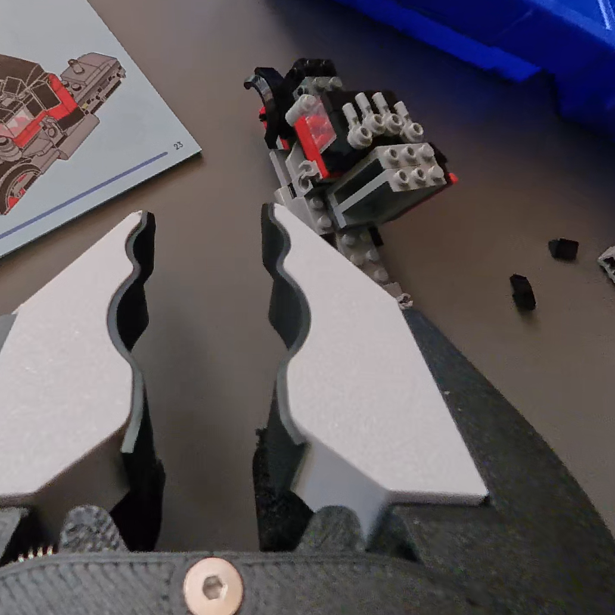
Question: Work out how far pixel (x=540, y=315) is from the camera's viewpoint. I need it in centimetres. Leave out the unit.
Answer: 26

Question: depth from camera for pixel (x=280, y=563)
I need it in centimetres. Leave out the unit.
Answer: 6

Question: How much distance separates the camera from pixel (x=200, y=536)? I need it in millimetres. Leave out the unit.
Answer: 141

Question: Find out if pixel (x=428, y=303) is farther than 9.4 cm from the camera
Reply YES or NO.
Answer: YES

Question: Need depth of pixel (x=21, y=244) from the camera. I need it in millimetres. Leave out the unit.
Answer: 131

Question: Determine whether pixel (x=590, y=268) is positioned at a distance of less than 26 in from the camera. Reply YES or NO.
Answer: YES

